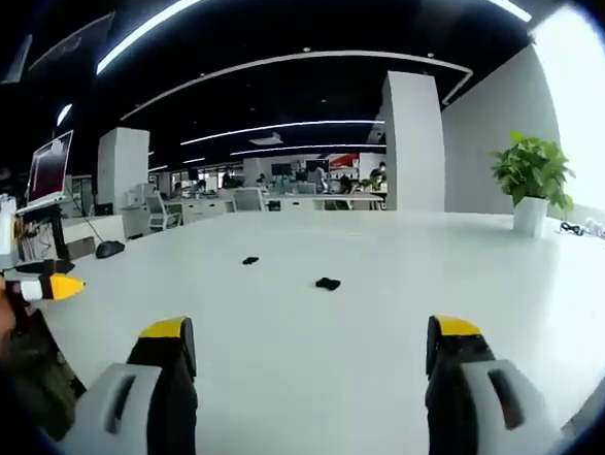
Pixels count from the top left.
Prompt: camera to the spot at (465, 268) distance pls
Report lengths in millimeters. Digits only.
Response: 303

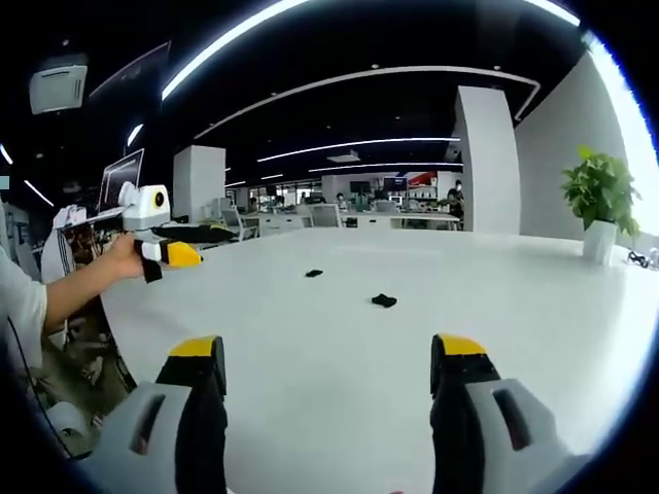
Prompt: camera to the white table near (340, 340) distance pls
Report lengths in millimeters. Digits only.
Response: 205

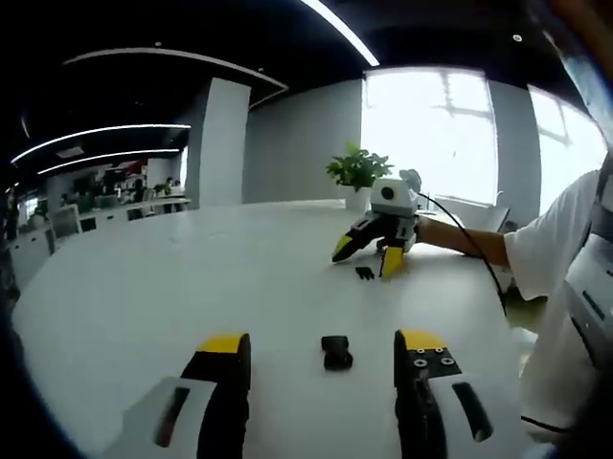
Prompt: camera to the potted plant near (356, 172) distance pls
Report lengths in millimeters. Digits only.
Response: 986

